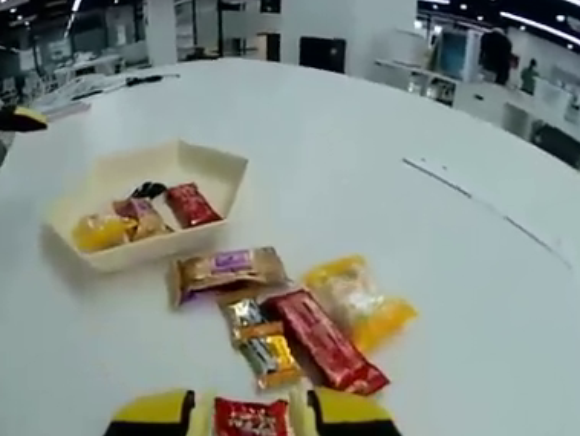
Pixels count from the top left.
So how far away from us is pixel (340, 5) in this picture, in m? 2.465 m.
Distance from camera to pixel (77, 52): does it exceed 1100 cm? No.
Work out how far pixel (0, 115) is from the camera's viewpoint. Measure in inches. 10.2 in.
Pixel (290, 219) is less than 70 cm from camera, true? Yes.
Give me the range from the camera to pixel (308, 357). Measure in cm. 17.5 cm.
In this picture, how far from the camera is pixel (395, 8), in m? 2.610 m.
